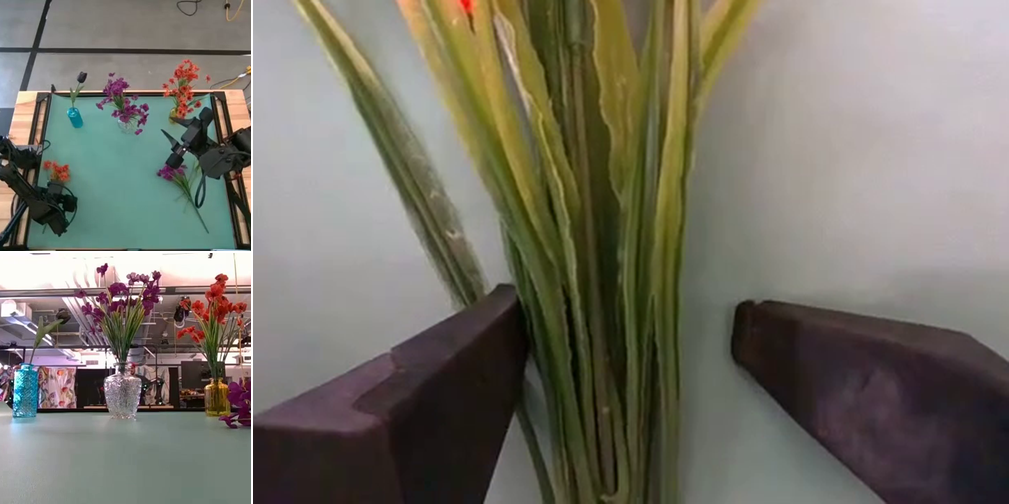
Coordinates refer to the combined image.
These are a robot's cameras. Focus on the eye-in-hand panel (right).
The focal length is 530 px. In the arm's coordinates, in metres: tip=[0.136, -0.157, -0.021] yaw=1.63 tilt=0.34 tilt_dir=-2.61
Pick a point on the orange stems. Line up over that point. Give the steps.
Orange stems: at (584, 243)
Going straight down, the gripper lands at: (687, 306)
Offset right in the image: about -0.017 m
Offset up in the image: about 0.014 m
Image right, in the arm's axes = (cos(yaw), sin(yaw)) = (cos(1.63), sin(1.63)) = (-0.059, 0.998)
Image up, in the arm's axes = (-sin(yaw), cos(yaw)) = (-0.998, -0.059)
Move = offset right * image right + offset up * image up = -0.017 * (-0.059, 0.998) + 0.014 * (-0.998, -0.059) = (-0.013, -0.018) m
New position = tip + move = (0.136, -0.157) + (-0.013, -0.018) = (0.123, -0.175) m
Distance to move = sqrt((-0.013)^2 + (-0.018)^2) = 0.022 m
Already lined up (within 0.02 m)? 0.022 >= 0.02, so no
